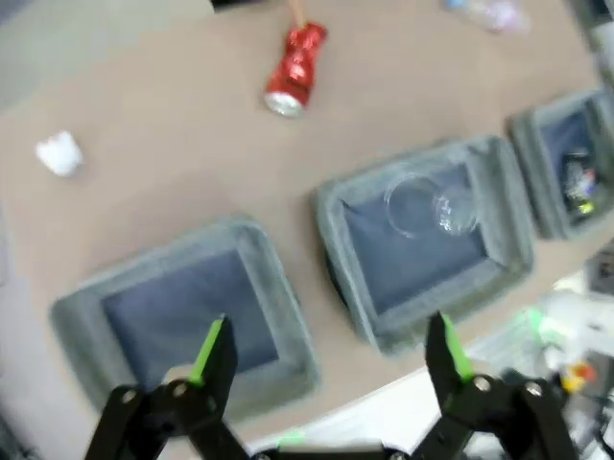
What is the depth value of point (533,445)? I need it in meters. Around 0.072 meters.
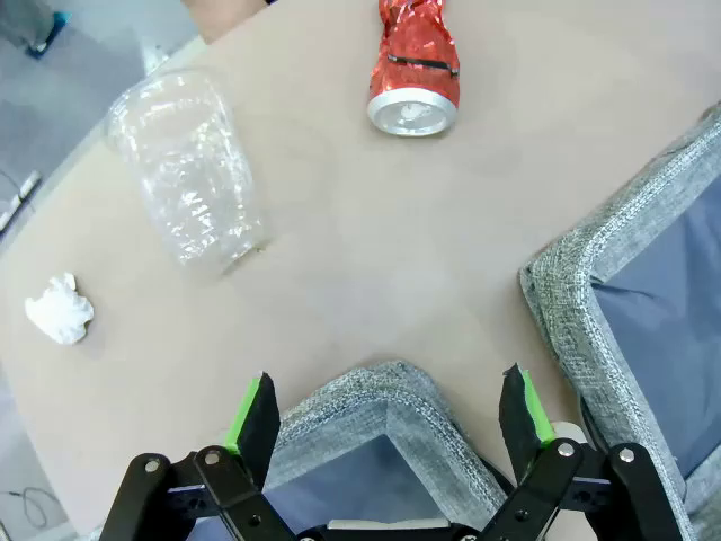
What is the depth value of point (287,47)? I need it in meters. Around 0.274 meters.
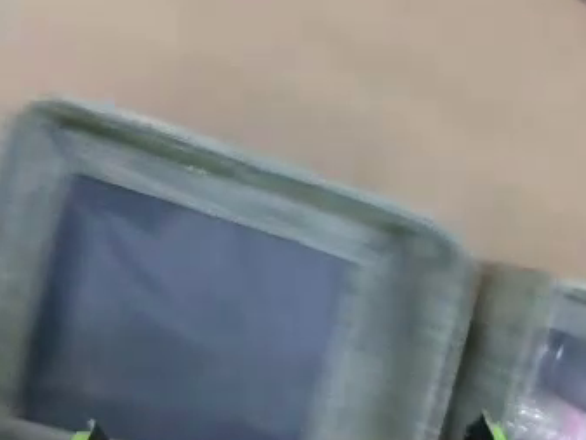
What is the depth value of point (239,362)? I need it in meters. Around 0.417 meters.
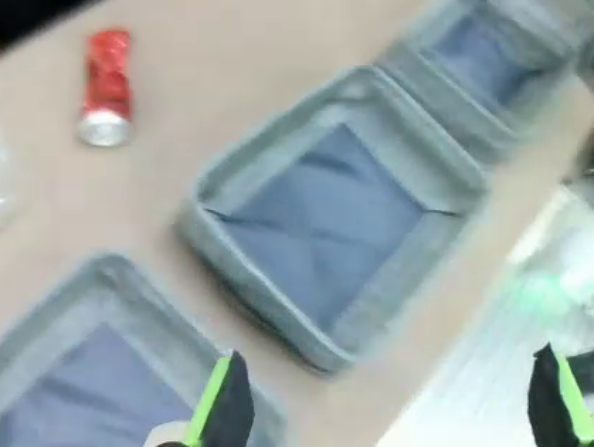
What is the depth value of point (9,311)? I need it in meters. Around 0.420 meters.
